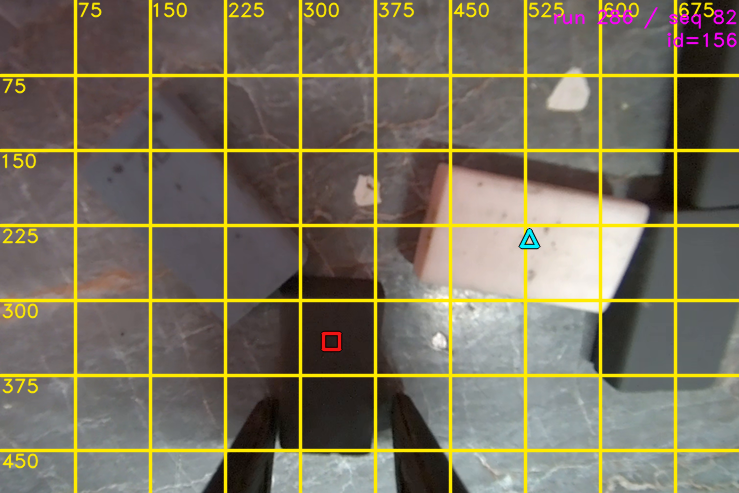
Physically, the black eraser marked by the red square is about 45 mm in length.
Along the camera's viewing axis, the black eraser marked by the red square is 79 mm out.
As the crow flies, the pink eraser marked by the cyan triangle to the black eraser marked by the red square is 49 mm.
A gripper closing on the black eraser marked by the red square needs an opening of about 24 mm.
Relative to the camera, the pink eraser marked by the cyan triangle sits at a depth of 71 mm.
